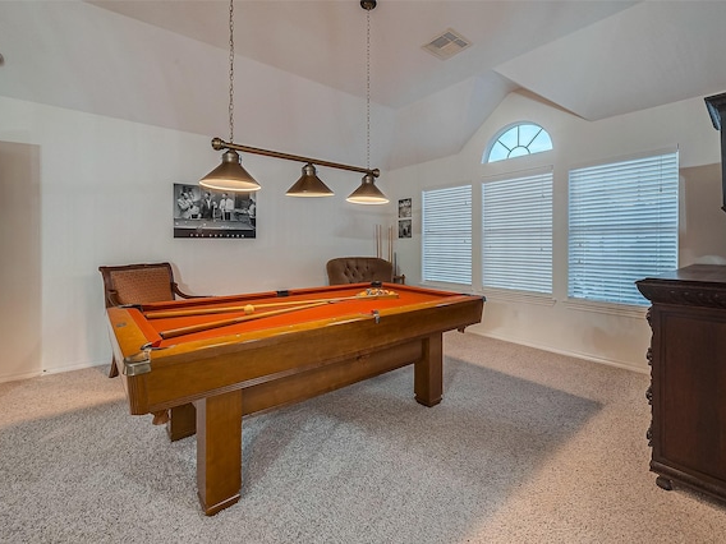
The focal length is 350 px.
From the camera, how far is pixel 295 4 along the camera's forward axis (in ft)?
9.07

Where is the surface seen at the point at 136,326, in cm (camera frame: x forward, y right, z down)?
(176, -113, 27)

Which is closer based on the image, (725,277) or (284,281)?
(725,277)

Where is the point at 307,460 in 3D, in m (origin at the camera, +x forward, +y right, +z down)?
(2.08, -0.33, 1.12)

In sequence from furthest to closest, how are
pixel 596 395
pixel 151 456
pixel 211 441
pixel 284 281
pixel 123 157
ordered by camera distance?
pixel 284 281, pixel 123 157, pixel 596 395, pixel 151 456, pixel 211 441

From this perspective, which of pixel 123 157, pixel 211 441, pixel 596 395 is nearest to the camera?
pixel 211 441

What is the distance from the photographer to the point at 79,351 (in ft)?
12.0

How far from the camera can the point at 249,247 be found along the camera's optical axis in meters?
4.70

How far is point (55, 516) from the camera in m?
1.66

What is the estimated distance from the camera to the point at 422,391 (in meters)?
2.76

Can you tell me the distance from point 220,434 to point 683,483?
2.31 m

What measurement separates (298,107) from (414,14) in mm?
1960

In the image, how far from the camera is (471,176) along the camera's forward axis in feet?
16.0

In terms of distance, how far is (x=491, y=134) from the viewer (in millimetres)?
4601

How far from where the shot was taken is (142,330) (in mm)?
1746

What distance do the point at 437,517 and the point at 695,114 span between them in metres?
3.91

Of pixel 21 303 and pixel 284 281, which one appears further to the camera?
pixel 284 281

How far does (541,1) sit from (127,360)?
3616mm

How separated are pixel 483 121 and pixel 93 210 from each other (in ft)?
15.5

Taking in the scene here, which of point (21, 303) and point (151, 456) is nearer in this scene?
point (151, 456)

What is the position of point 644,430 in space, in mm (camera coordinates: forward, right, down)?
(2311, 1894, 1069)

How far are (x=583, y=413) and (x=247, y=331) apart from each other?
2.49 m

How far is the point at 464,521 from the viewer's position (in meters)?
1.58
